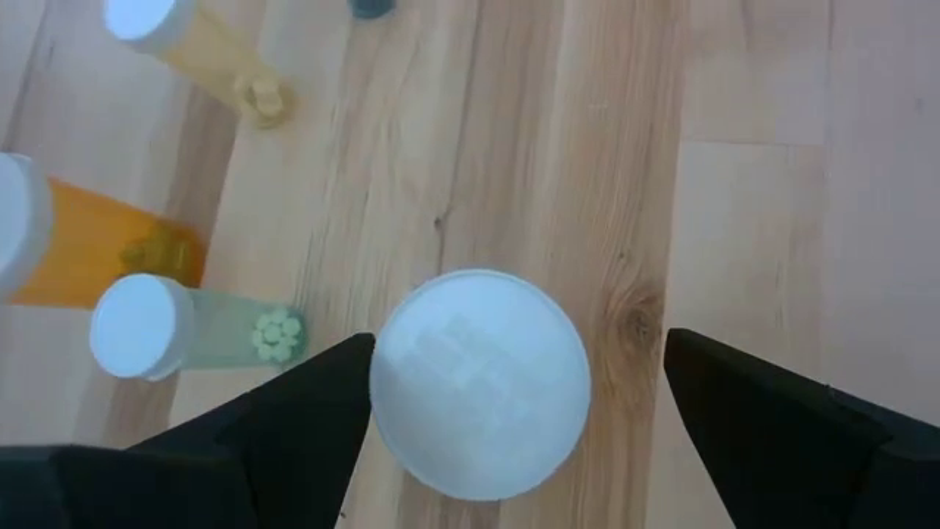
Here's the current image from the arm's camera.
To bring the wide white cap located at (24, 185) toward the bottle located at (171, 328), should the gripper drag it rightward in the image?

Yes.

If you average the pixel positions of the wide white cap located at (24, 185) and the bottle located at (171, 328), is the result to the left or right of the bottle located at (171, 328)?

Left.

If y increases upward from the bottom of the image, is the y of the bottle located at (171, 328) minus the y of the wide white cap located at (24, 185) positive or negative?

Negative.

